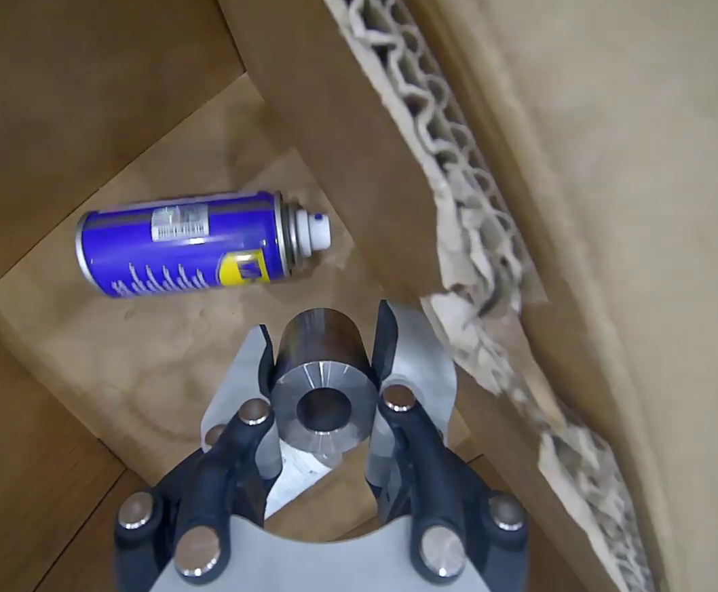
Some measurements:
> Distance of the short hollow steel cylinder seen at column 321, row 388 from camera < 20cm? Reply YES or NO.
YES
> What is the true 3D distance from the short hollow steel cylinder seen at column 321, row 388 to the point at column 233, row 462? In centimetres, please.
I'd say 3.5cm.
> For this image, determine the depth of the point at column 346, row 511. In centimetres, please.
That's 23.9cm.
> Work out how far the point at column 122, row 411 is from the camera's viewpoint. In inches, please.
8.0in from the camera.
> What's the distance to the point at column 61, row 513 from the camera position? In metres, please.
It's about 0.158m away.
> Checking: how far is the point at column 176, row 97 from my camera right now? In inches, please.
Estimated at 6.0in.
